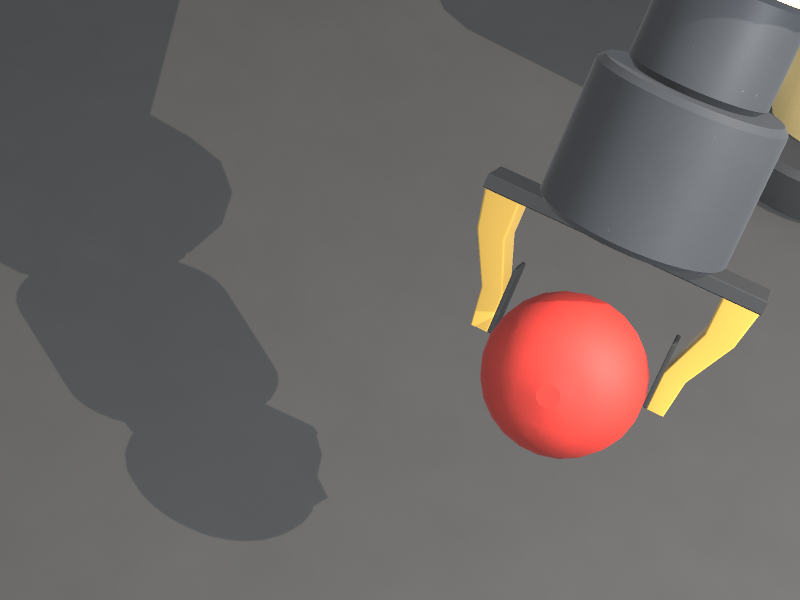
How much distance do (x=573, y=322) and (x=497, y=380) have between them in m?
0.037

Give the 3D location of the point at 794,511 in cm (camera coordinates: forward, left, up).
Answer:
(77.9, -19.9, -10.7)

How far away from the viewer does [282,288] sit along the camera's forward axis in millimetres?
840

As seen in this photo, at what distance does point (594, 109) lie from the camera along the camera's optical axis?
0.561 metres

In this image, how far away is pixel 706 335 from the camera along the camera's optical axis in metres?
0.585

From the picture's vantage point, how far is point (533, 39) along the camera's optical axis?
1.009 meters

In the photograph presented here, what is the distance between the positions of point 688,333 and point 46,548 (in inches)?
14.34

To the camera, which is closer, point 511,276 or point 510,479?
point 511,276

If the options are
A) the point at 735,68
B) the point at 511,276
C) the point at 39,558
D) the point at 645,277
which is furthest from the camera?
the point at 645,277

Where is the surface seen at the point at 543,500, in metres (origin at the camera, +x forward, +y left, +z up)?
(0.766, -0.071, -0.100)

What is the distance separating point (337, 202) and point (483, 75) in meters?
0.154

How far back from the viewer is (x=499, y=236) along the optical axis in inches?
23.64

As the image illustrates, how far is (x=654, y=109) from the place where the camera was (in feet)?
1.781

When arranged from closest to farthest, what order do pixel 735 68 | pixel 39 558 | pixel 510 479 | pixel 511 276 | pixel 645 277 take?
1. pixel 735 68
2. pixel 511 276
3. pixel 39 558
4. pixel 510 479
5. pixel 645 277

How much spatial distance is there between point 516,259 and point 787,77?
0.652ft

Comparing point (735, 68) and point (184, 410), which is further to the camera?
point (184, 410)

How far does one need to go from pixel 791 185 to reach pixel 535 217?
5.98 inches

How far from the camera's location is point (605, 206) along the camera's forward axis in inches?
21.90

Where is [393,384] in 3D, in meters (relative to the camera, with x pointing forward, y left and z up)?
(0.804, 0.003, -0.044)

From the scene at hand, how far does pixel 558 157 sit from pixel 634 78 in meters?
0.046

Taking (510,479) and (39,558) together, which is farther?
(510,479)

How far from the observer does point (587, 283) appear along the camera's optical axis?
0.868 meters

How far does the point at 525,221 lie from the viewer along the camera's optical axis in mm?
896
